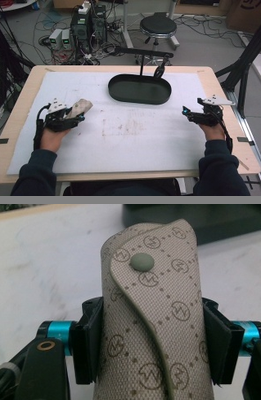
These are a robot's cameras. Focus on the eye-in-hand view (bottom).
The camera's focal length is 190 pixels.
Query: Tell me how wide the round grey snap at <142, 261> is. Give it in cm. Round it.
Result: around 1 cm
Query: Find the real distance, not the image one, between the round grey snap at <142, 261> and the small beige pouch at <155, 332>. Give it in cm. Round it.
Result: around 4 cm
